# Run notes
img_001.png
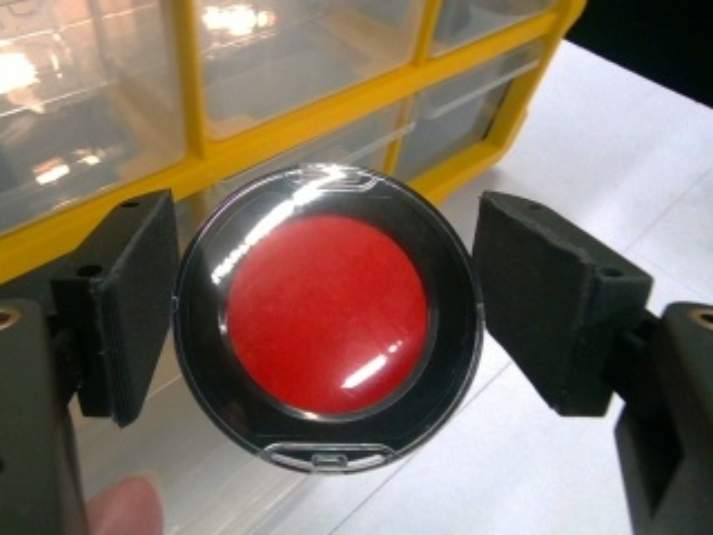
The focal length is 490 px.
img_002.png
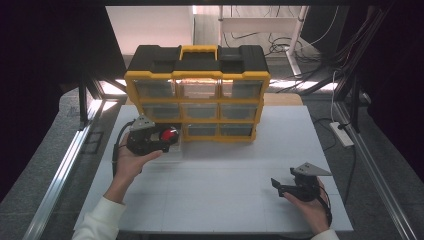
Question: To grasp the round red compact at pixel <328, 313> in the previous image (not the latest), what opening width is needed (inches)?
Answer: about 2.2 inches

